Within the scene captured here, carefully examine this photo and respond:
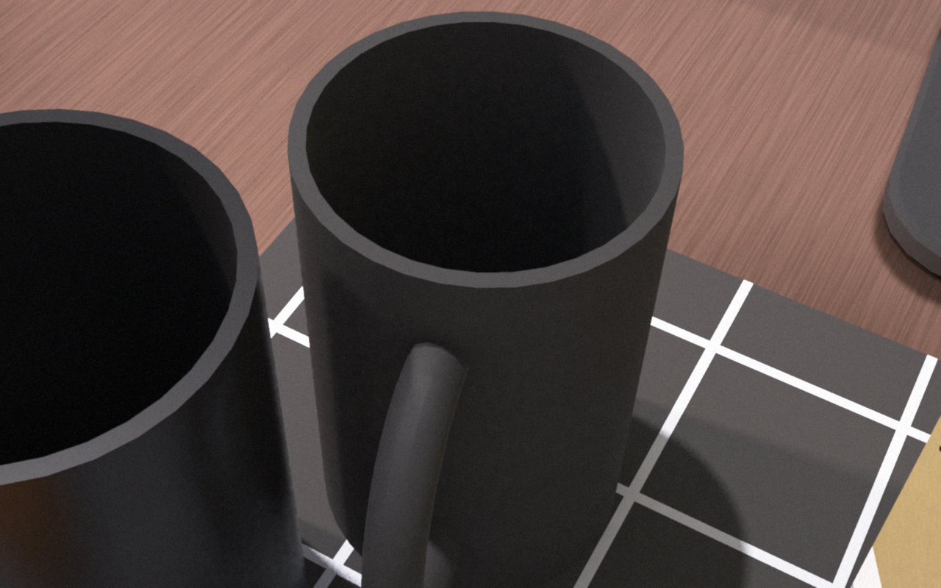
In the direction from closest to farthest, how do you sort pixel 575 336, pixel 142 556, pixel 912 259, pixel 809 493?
pixel 142 556
pixel 575 336
pixel 809 493
pixel 912 259

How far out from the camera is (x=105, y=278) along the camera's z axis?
0.24m

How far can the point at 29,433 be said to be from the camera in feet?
0.88

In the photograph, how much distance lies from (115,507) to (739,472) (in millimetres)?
163

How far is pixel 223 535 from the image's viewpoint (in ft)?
0.68

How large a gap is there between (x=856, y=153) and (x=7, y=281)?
0.23 m

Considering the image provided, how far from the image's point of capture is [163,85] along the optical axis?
0.38 m

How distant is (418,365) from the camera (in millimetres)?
207

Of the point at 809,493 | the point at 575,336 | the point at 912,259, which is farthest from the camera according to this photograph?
the point at 912,259

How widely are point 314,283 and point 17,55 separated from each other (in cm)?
20.4

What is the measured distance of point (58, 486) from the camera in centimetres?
17.3

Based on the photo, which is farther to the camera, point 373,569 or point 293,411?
point 293,411

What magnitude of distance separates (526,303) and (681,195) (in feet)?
0.53

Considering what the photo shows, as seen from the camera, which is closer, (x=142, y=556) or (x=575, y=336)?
(x=142, y=556)

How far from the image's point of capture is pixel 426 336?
0.21 metres

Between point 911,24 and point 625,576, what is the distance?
0.701 ft

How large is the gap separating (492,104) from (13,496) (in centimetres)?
12.3

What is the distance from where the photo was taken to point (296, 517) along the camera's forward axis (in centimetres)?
25.2

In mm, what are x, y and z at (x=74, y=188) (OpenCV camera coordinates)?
(-67, -18, 224)

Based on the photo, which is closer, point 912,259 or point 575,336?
point 575,336

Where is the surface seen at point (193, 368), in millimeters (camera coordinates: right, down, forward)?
(-38, 10, 181)

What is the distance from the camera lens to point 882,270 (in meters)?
0.34

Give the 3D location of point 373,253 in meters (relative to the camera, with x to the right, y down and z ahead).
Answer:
(-0.015, -0.006, 0.204)
